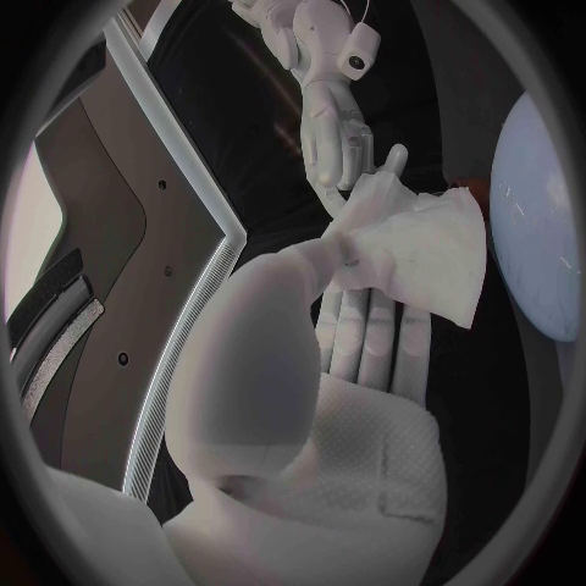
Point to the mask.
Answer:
(414, 250)

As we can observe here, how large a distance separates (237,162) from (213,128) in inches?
11.92

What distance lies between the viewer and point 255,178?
1.132m

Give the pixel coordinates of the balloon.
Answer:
(546,208)

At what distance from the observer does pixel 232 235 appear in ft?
4.714

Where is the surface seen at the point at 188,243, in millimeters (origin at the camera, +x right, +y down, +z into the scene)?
(-826, -316, 1107)

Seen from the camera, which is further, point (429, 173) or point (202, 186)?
point (202, 186)

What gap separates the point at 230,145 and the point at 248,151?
16.7 centimetres

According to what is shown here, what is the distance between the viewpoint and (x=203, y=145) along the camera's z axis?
41.65 inches

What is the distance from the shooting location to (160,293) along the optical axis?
0.934m

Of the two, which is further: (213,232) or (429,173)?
(213,232)

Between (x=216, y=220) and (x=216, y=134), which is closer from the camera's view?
(x=216, y=134)

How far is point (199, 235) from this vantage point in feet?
3.869

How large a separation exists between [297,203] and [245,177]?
447 millimetres

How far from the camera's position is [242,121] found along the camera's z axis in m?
0.831

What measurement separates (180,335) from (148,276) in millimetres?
405

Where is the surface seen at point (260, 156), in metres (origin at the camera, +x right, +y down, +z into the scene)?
(-0.240, -0.765, 0.988)

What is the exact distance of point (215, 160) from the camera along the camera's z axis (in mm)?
1131

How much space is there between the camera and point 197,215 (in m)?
1.158
